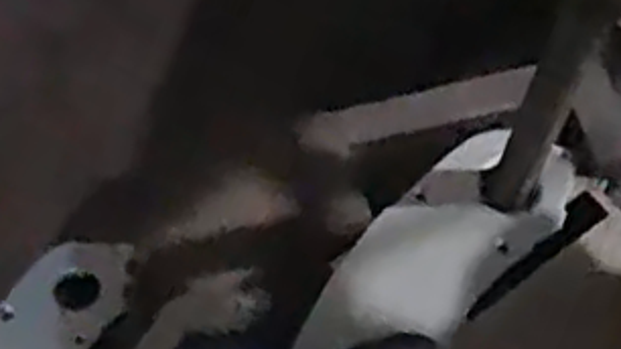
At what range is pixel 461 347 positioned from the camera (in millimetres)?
499

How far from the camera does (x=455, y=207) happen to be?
20.24 inches

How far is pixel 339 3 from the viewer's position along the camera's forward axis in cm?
70.3

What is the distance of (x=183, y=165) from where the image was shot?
0.697m

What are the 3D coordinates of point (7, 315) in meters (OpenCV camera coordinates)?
(-0.157, 0.073, 0.607)

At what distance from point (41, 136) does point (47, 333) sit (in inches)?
5.62

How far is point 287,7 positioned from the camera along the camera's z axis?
70.7 cm

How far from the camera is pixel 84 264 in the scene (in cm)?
62.2

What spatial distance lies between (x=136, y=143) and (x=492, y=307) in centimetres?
27.7

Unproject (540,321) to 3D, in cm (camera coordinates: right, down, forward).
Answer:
(9.6, 6.1, 49.9)

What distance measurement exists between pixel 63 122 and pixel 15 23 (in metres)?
0.068

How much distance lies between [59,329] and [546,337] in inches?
9.85

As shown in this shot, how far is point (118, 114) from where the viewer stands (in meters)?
0.704

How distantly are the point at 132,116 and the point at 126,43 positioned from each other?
1.76 inches

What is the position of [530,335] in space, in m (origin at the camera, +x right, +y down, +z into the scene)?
(0.091, 0.067, 0.498)

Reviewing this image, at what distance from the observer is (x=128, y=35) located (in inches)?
28.05

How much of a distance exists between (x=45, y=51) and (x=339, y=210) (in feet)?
0.903

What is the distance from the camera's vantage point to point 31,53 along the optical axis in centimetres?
70.4
